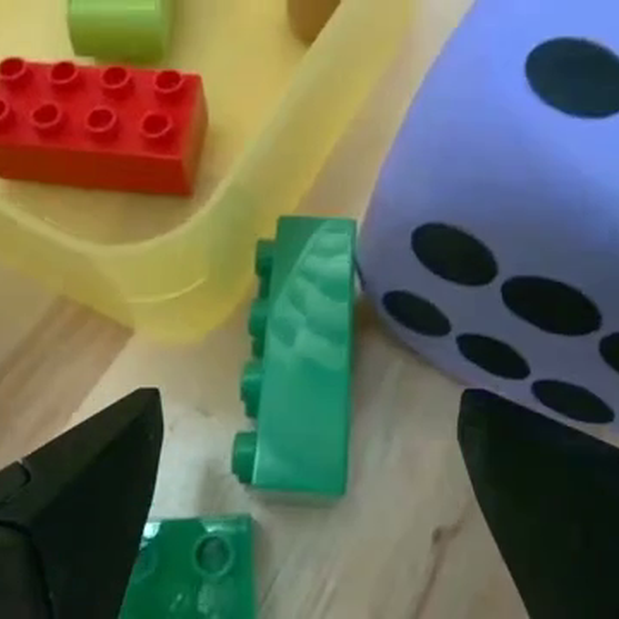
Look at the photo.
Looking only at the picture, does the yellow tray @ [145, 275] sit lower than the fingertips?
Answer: no
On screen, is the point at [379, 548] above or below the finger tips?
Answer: below
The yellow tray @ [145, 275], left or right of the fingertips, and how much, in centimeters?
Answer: 3 centimeters left
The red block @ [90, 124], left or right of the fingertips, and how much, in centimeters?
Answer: 6 centimeters left
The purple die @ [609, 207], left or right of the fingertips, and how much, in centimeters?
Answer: 4 centimeters right
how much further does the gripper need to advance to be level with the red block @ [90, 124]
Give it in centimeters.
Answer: 7 centimeters
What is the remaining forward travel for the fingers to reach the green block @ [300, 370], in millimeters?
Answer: 12 millimeters
